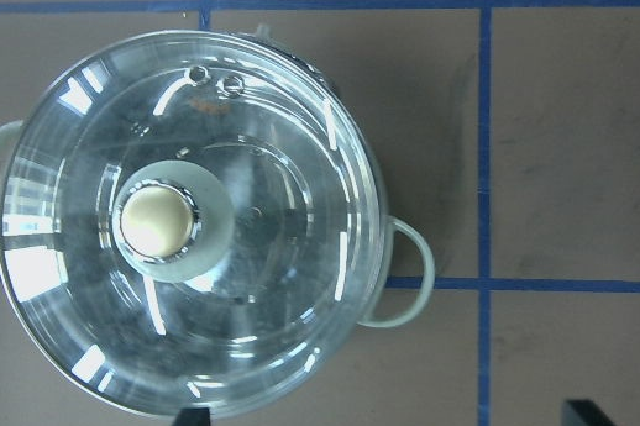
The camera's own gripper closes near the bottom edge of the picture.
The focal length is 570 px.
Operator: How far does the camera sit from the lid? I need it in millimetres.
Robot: 300 mm.
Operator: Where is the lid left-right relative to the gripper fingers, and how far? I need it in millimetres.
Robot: 90 mm to the left.
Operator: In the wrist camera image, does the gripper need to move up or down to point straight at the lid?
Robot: Up.
